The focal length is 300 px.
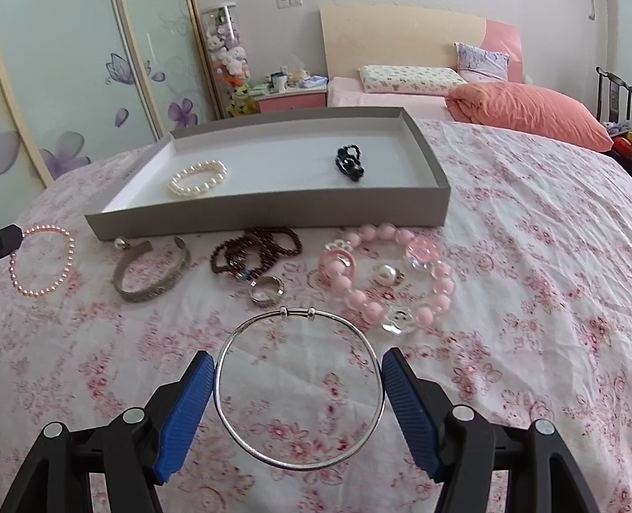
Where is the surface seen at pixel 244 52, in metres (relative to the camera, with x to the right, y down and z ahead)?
(-0.476, -1.456, 1.741)

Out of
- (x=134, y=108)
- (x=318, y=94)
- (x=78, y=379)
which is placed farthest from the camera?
(x=318, y=94)

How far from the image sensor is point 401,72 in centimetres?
157.5

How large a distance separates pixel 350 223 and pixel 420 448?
0.17 metres

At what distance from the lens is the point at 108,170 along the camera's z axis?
419mm

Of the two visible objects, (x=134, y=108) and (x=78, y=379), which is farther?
(x=134, y=108)

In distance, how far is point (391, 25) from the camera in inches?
61.52

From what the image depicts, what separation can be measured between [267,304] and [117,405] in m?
0.11

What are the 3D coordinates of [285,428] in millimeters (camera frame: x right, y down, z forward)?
(-13, 80, 124)

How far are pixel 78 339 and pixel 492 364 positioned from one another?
275 mm

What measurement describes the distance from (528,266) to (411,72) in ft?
6.12

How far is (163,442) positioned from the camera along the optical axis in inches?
2.28

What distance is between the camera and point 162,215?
0.743 ft

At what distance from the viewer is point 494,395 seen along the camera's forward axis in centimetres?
12.1

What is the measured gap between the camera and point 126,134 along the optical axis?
3.847 feet

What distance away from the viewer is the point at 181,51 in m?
1.51

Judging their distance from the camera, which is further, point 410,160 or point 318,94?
point 318,94

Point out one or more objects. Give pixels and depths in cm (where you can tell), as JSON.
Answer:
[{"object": "bedspread", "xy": [544, 263], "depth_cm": 17.9}, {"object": "grey cuff", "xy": [152, 278], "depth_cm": 20.8}, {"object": "ring", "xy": [266, 291]}, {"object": "silver bangle", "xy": [298, 390]}, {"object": "large pink bead bracelet", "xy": [389, 275]}, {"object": "pink pearl bracelet", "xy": [41, 261]}]
